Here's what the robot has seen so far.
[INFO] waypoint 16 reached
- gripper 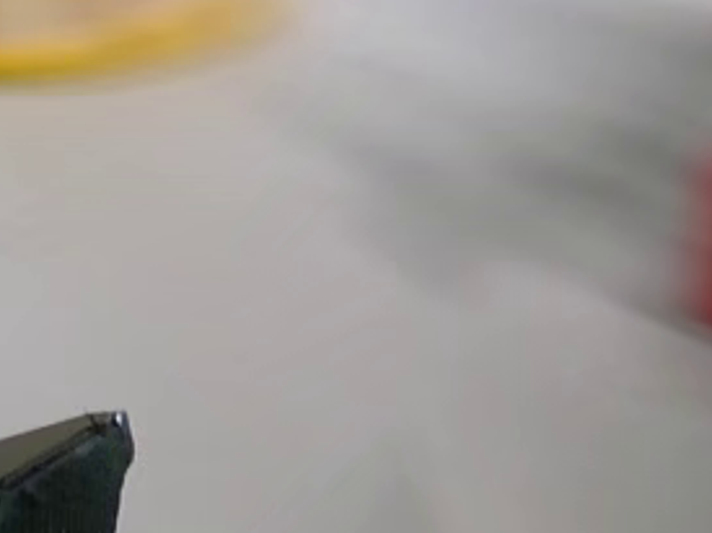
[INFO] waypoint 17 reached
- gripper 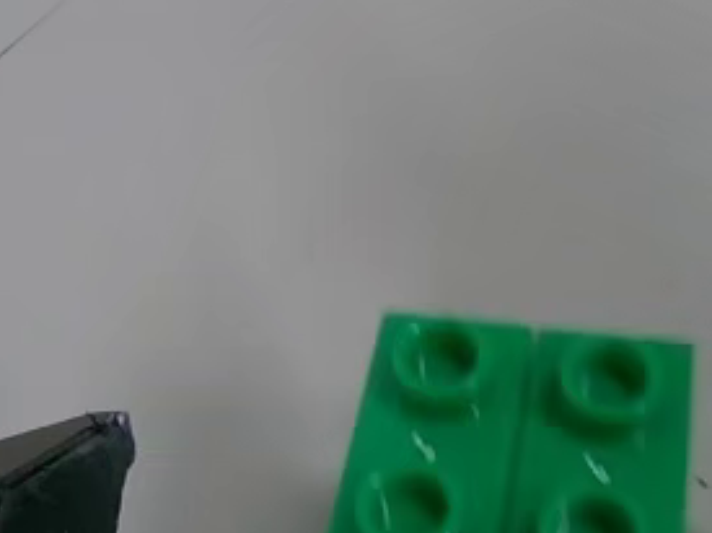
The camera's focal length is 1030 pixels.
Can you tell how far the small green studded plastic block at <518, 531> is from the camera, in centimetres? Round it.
9

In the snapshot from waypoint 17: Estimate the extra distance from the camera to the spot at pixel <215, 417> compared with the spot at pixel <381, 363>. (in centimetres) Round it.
4

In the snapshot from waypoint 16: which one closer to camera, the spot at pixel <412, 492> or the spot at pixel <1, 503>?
spot at pixel <1, 503>

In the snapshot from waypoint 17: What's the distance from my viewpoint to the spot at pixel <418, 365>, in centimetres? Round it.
10

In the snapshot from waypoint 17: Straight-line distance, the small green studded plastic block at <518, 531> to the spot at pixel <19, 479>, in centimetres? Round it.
4

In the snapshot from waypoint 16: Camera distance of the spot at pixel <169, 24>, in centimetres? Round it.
43

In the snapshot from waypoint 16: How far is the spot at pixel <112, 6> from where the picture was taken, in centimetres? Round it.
42

